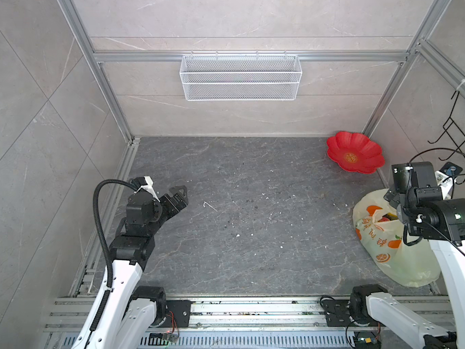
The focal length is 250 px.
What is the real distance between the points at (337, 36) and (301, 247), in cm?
76.8
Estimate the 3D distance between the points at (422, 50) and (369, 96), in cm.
25.4
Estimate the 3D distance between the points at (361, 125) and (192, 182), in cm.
87.1
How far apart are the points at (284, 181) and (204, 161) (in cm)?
36.9
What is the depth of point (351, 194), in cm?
102.9
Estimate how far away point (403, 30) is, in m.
0.882
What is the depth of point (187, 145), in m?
1.196
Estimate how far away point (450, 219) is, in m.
0.395
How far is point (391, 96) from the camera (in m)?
1.059
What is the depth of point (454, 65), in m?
0.767
